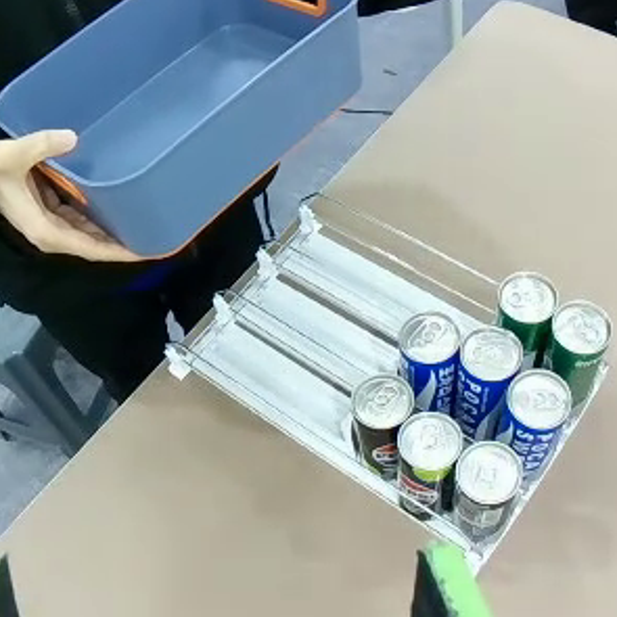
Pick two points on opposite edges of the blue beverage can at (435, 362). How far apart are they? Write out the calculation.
Real size: about 4.5 cm
Opposite edges: (402, 362), (456, 362)
Apparent size = 456 - 402 = 54 px
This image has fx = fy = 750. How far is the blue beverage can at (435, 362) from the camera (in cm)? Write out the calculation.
Depth = focal length * real size / apparent size = 750 * 4.5 / 54 = 62.5 cm
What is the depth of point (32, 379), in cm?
151.1
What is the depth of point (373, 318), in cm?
77.7
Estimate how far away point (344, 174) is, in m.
0.894
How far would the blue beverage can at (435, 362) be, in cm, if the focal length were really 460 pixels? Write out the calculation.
Depth = focal length * real size / apparent size = 460 * 4.5 / 54 = 38.3 cm
